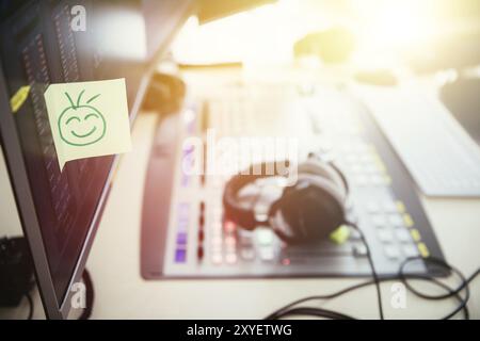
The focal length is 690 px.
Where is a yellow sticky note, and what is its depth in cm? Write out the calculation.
Position in the image: (89, 118)
Edges: (48, 116), (128, 120)
Apparent size = √((128 − 48)² + (120 − 116)²) = 80 px
Real size ≈ 8.1 cm
Depth = focal length × real size / apparent size = 690 × 8.1 / 80 = 69.9 cm
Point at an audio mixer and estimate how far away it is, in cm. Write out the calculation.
Position in the image: (260, 252)
Edges: (145, 190), (416, 194)
Apparent size = √((416 − 145)² + (194 − 190)²) = 271 px
Real size ≈ 38.0 cm
Depth = focal length × real size / apparent size = 690 × 38.0 / 271 = 96.8 cm
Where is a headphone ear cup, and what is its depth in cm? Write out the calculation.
Position in the image: (309, 210)
Edges: (282, 238), (334, 188)
Apparent size = √((334 − 282)² + (238 − 188)²) = 72 px
Real size ≈ 9.1 cm
Depth = focal length × real size / apparent size = 690 × 9.1 / 72 = 87.2 cm
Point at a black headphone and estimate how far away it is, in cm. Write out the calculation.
Position in the image: (294, 201)
Edges: (223, 205), (347, 199)
Apparent size = √((347 − 223)² + (205 − 199)²) = 124 px
Real size ≈ 15.8 cm
Depth = focal length × real size / apparent size = 690 × 15.8 / 124 = 87.9 cm
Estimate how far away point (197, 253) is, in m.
0.885
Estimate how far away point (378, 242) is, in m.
0.902
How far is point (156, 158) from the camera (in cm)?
105.0
